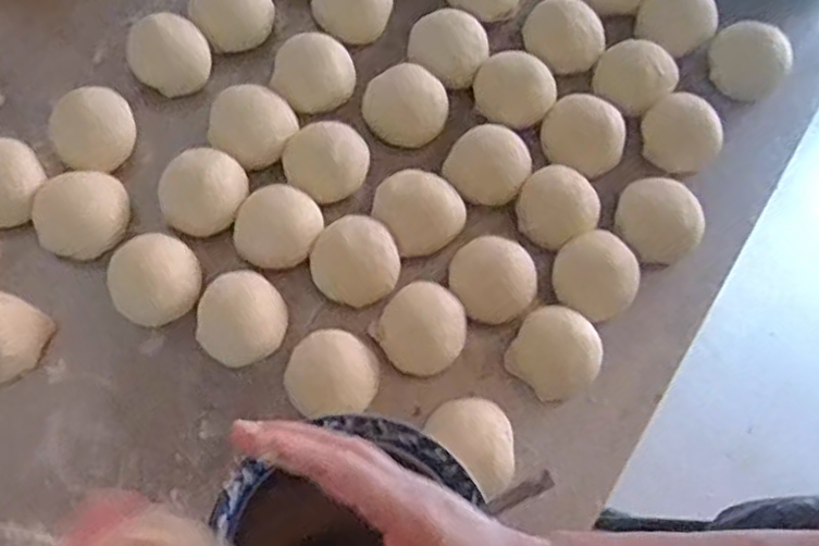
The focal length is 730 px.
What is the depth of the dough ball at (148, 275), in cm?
52.5
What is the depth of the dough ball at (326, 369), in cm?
51.1
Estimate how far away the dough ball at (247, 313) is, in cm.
52.1
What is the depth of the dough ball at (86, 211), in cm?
53.4
